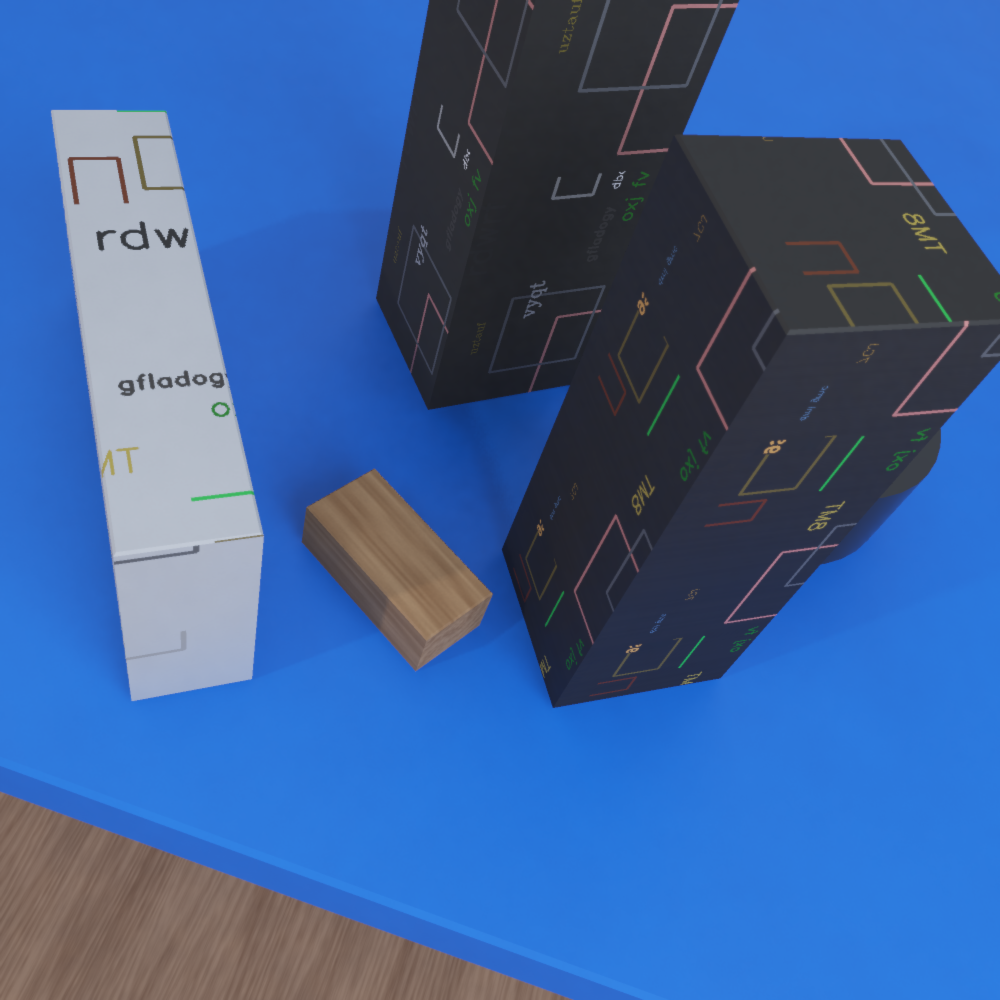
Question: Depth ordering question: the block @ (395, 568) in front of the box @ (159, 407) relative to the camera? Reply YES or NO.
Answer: NO

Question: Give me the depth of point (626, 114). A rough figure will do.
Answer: 345 millimetres

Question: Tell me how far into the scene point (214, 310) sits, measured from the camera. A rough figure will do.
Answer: 443 millimetres

